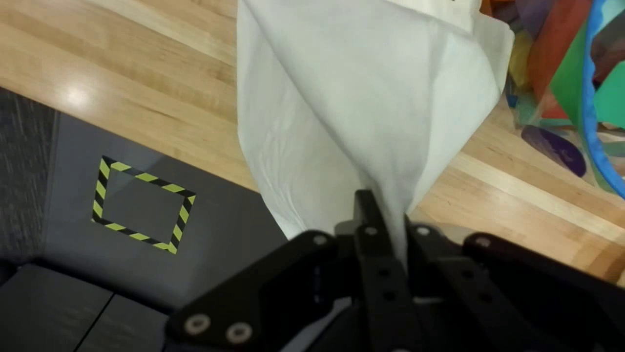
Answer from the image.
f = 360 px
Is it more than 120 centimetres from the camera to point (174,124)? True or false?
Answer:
False
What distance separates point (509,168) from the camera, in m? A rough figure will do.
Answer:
Roughly 0.52 metres from the viewpoint.
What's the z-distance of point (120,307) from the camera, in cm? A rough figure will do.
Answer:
It's 213 centimetres away.
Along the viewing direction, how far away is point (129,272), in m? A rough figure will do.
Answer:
It's roughly 2.13 metres from the lens.
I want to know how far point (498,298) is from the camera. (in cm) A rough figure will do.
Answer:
It's 9 centimetres away.
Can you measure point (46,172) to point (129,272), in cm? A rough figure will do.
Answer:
~71 centimetres
